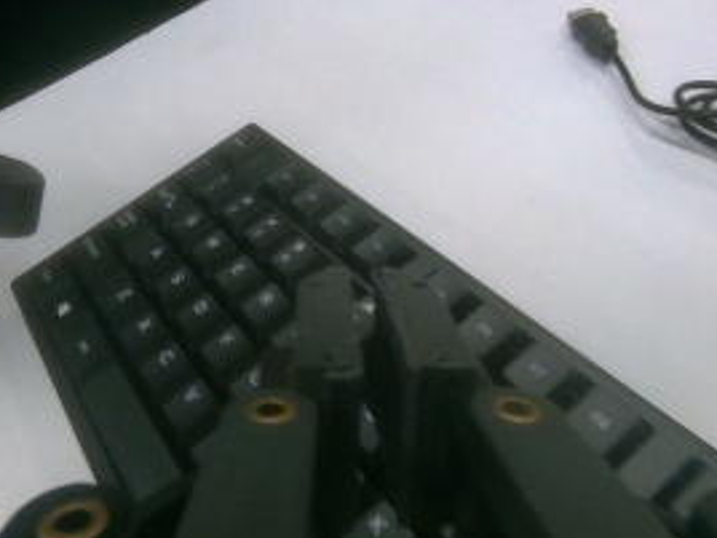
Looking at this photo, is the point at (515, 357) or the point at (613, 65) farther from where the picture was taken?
the point at (613, 65)
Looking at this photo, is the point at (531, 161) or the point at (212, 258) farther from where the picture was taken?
the point at (531, 161)
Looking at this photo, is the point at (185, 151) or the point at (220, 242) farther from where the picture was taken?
the point at (185, 151)
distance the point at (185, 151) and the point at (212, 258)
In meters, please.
about 0.111 m
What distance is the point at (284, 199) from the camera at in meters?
about 0.227 m
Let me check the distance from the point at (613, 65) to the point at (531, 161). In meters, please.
about 0.077 m
